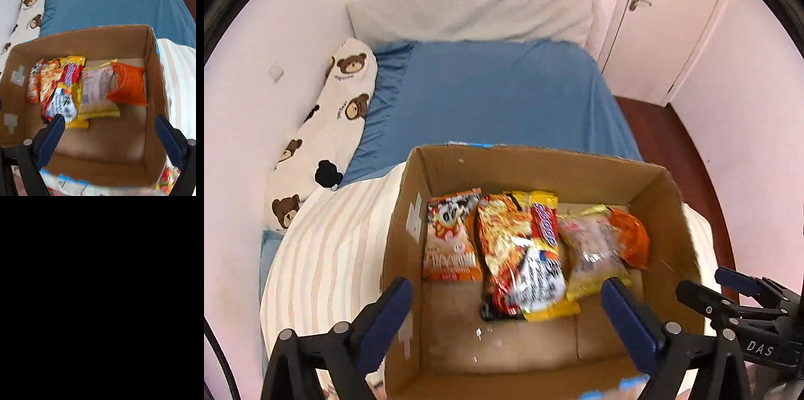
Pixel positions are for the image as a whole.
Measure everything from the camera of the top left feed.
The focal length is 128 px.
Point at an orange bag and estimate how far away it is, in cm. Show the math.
Position in the image: (129, 85)
Edge pixels: (126, 104), (130, 65)
Span in pixels = sqrt((130 - 126)^2 + (104 - 65)^2) = 39 px
Physical span ≈ 7.5 cm
Depth = focal length * physical span / span in pixels = 128 * 7.5 / 39 = 24.6 cm
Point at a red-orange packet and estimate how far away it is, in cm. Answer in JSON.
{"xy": [50, 81], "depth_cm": 25.4}
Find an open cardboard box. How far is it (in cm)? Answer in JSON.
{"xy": [153, 85], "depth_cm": 19.6}
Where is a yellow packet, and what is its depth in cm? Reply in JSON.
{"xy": [71, 89], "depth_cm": 23.9}
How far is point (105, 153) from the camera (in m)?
0.23
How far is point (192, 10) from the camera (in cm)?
111.2
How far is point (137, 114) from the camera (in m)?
0.25
